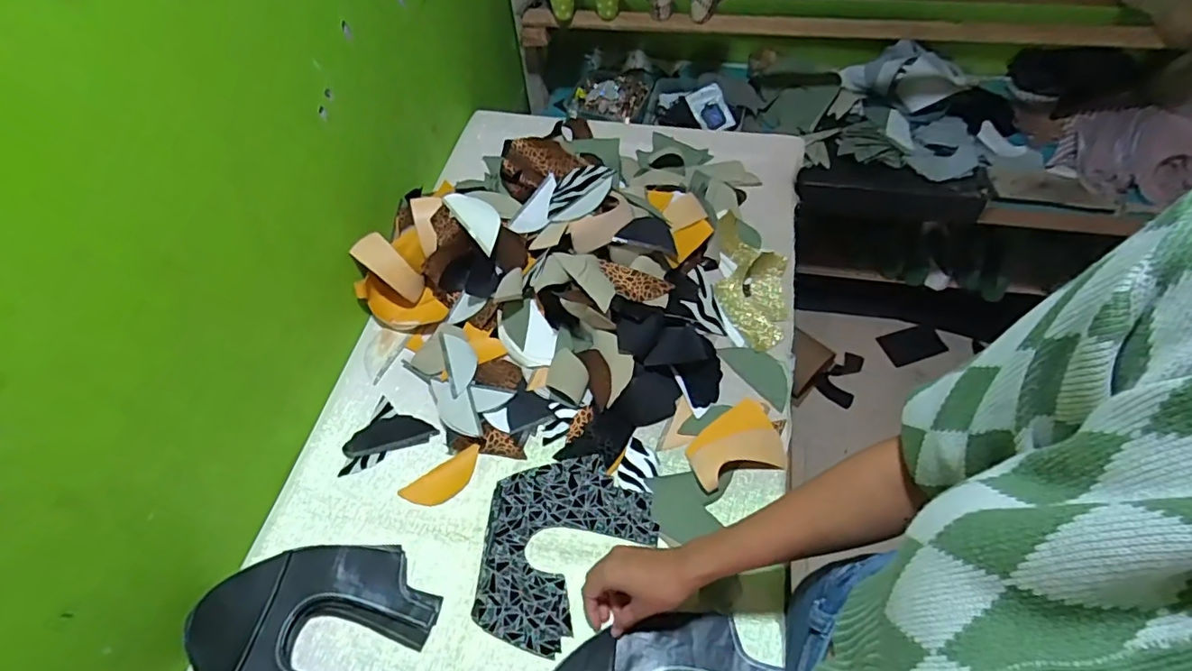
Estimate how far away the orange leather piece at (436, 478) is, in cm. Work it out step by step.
Edge pixels: (400, 497), (479, 447)
Actual span ≈ 11.4 cm
Span in pixels = √((479 - 400)² + (497 - 447)²) = 93 px
Focal length ≈ 570 px
Distance from the camera = focal length × actual span / span in pixels = 570 × 11.4 / 93 = 69.9 cm
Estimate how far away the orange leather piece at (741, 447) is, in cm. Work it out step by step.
Edge pixels: (692, 470), (776, 428)
Actual span ≈ 11.5 cm
Span in pixels = √((776 - 692)² + (470 - 428)²) = 94 px
Distance from the camera = focal length × actual span / span in pixels = 570 × 11.5 / 94 = 69.7 cm
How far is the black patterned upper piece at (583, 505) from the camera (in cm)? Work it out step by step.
Edge pixels: (610, 476), (478, 626)
Actual span ≈ 22.6 cm
Span in pixels = √((610 - 478)² + (626 - 476)²) = 200 px
Distance from the camera = focal length × actual span / span in pixels = 570 × 22.6 / 200 = 64.4 cm
